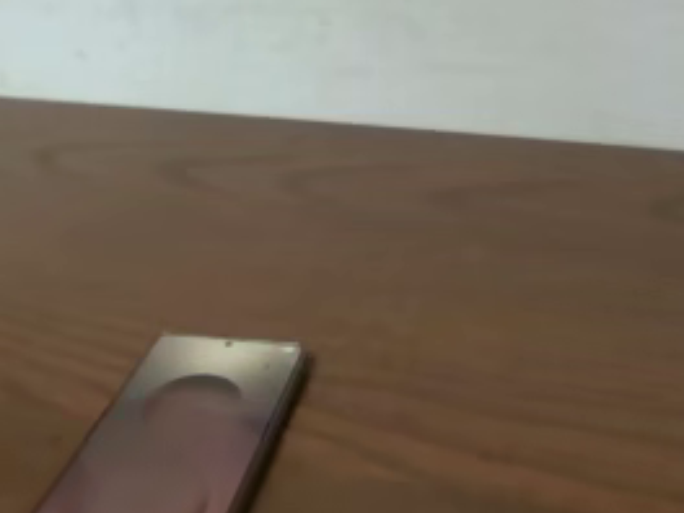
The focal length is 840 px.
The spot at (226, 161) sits 59.2 centimeters from the camera.
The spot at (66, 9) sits 66.6 centimeters from the camera.
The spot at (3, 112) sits 70.3 centimeters from the camera.
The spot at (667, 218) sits 49.0 centimeters from the camera.
